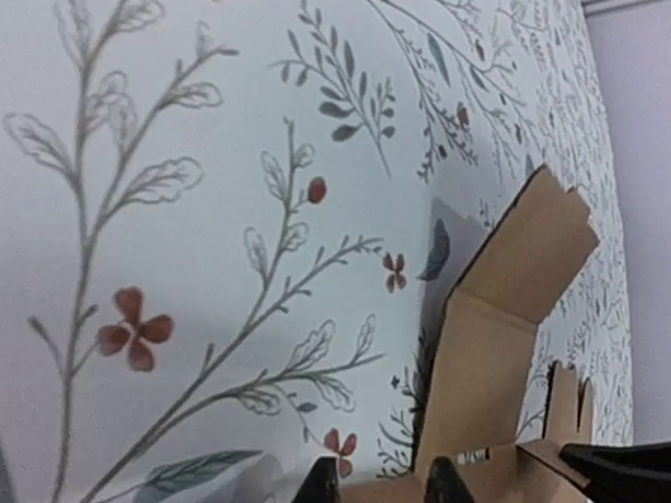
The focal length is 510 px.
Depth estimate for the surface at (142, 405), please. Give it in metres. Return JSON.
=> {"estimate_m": 0.081}
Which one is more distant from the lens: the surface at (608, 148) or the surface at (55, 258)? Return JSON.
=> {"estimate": "surface at (608, 148)"}
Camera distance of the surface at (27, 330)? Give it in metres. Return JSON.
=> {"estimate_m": 0.067}
